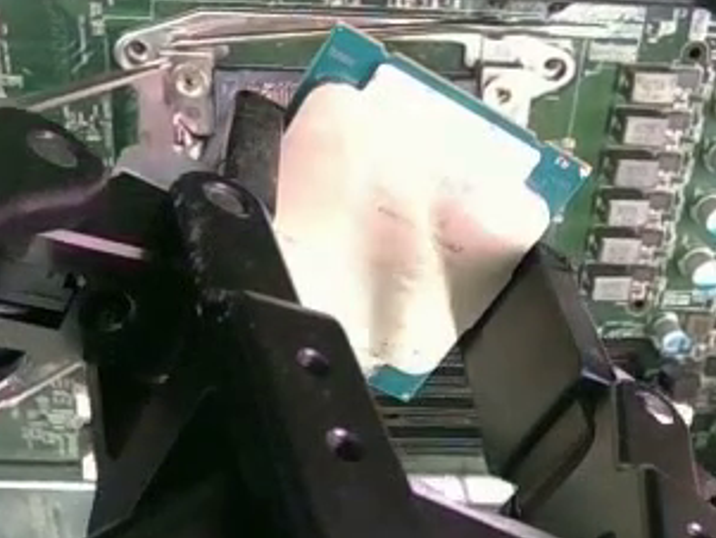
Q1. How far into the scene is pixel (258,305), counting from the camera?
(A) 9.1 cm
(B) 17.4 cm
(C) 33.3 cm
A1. (A)

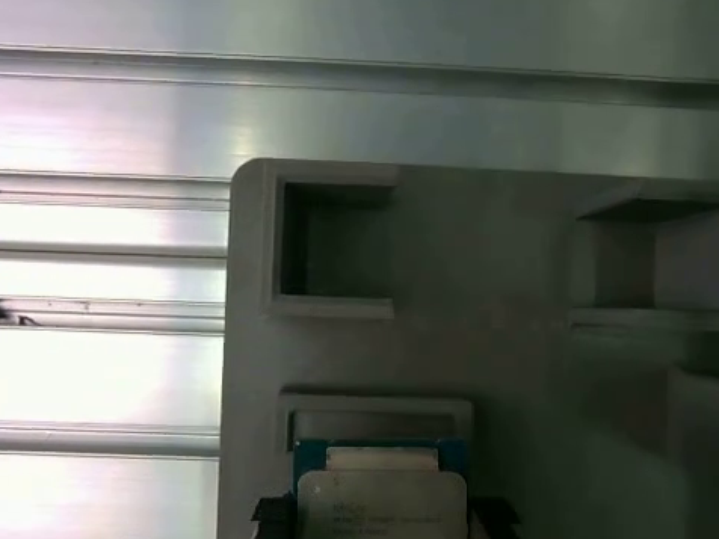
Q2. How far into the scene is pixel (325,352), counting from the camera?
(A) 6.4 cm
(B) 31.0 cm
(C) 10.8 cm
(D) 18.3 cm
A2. (D)

